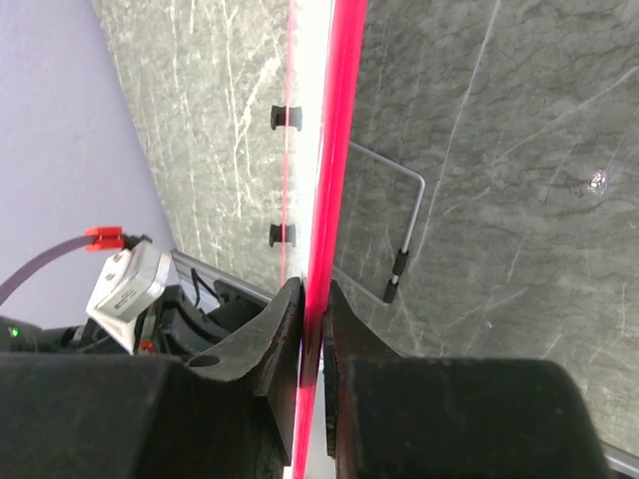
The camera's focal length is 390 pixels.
Which is the far one, pixel (551,210) or pixel (33,220)? Answer: Pixel (33,220).
Need to know the nearer one: pixel (191,108) or pixel (448,331). Answer: Pixel (448,331).
Order pixel (340,328) and pixel (550,315) by distance to the camera: which is closest? Answer: Pixel (340,328).
